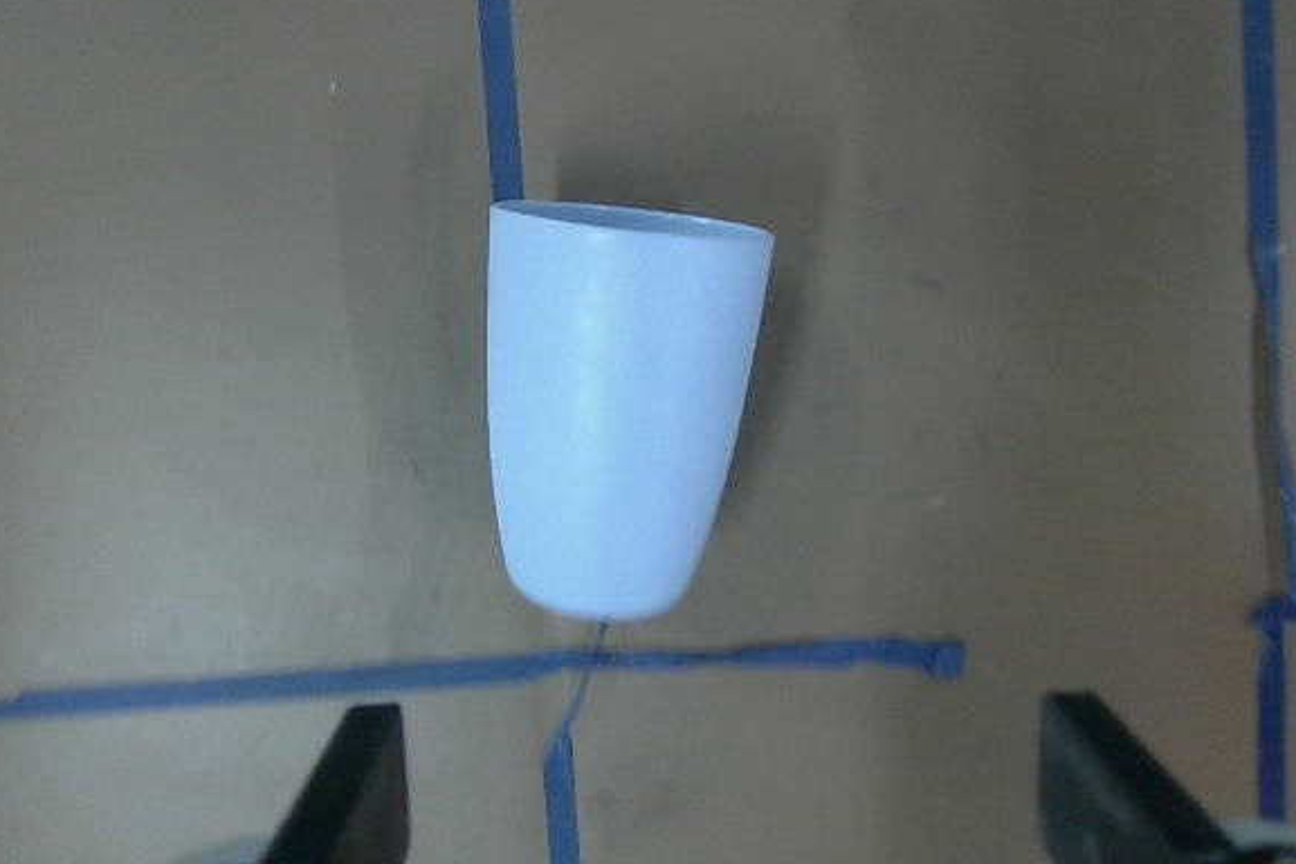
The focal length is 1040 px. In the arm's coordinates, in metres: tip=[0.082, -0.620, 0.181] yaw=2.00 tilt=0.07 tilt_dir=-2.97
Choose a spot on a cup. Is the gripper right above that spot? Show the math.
Cup: pixel (625, 310)
Where the gripper would land: (679, 542)
Gap right in the picture ≈ -0.014 m
Gap up in the picture ≈ 0.064 m
Picture right, in the arm's axes = (cos(yaw), sin(yaw)) = (cos(2.00), sin(2.00)) = (-0.416, 0.909)
Picture up, in the arm's axes = (-sin(yaw), cos(yaw)) = (-0.909, -0.416)
Move = gap right × picture right + gap up × picture up = -0.014 × (-0.416, 0.909) + 0.064 × (-0.909, -0.416) = (-0.052, -0.039) m
New position = tip + move = (0.082, -0.620) + (-0.052, -0.039) = (0.030, -0.659) m
Length of the move = √((-0.052)² + (-0.039)²) = 0.065 m
Lined up (within 0.02 m)? 0.065 ≥ 0.02, so no
